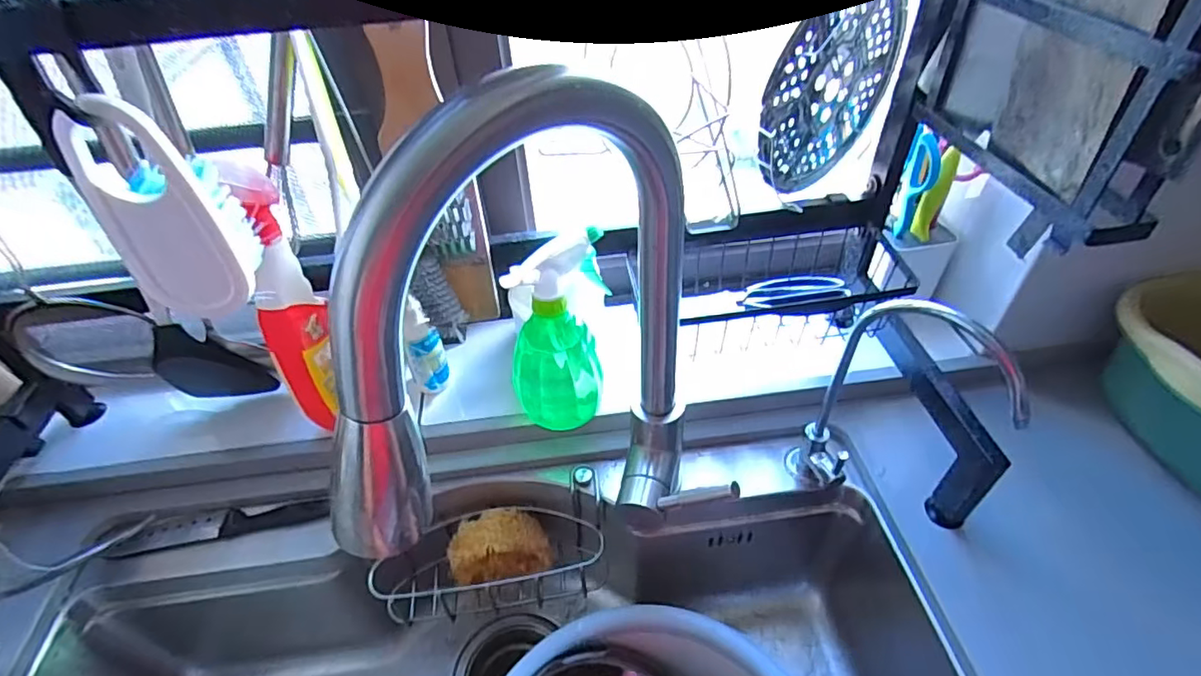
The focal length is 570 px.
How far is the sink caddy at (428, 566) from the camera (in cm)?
60.1
